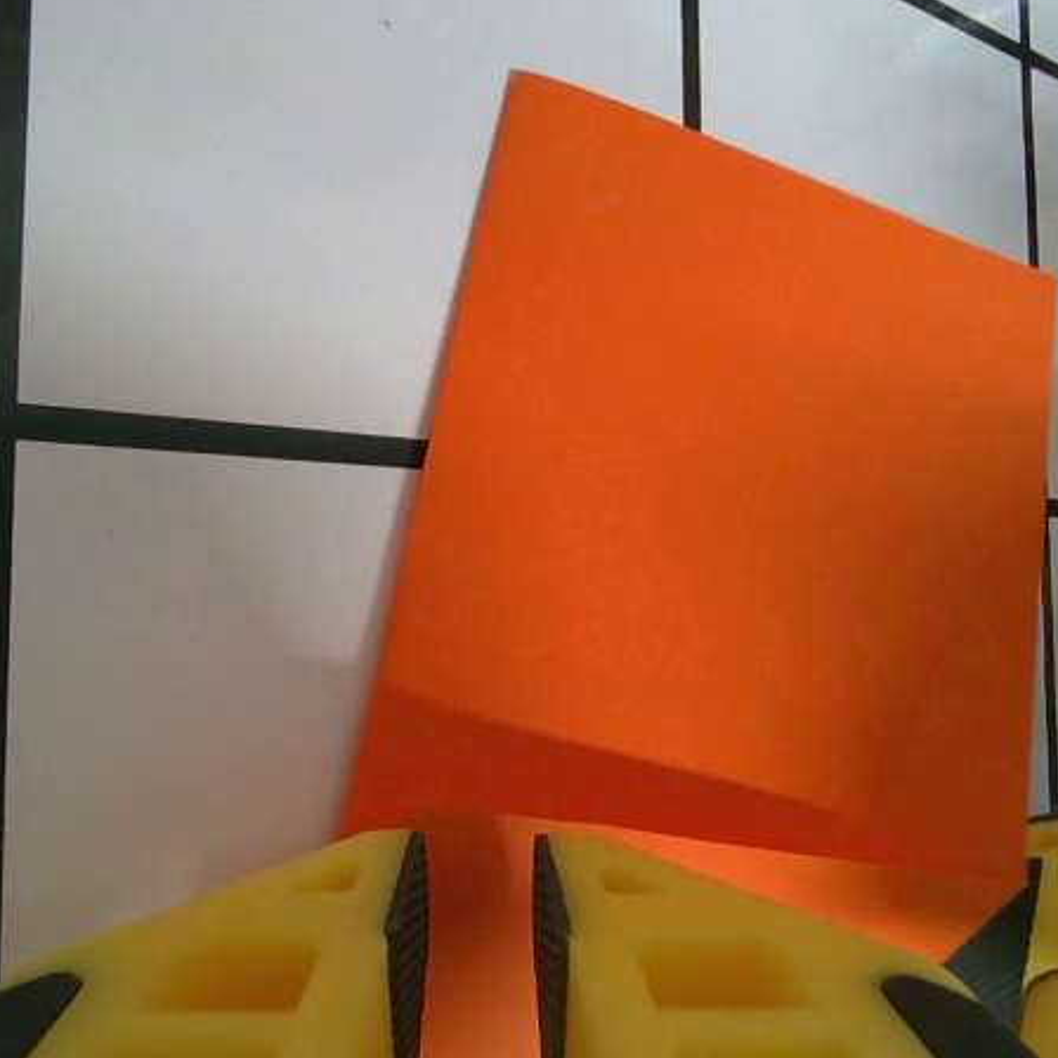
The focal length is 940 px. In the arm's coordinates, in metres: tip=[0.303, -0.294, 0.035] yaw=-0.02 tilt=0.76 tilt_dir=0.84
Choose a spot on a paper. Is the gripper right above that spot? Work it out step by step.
Paper: at (735, 482)
Spot straight below the gripper: (369, 825)
Offset right in the image ≈ 0.061 m
Offset up in the image ≈ 0.047 m
Image right, in the arm's axes = (cos(yaw), sin(yaw)) = (cos(-0.02), sin(-0.02)) = (1.000, -0.020)
Image up, in the arm's axes = (-sin(yaw), cos(yaw)) = (0.020, 1.000)
Move = offset right · image right + offset up · image up = 0.061 · (1.000, -0.020) + 0.047 · (0.020, 1.000) = (0.062, 0.046) m
New position = tip + move = (0.303, -0.294) + (0.062, 0.046) = (0.365, -0.248) m
Length of the move = √(0.062² + 0.046²) = 0.077 m
Lined up (within 0.02 m)? 0.077 ≥ 0.02, so no
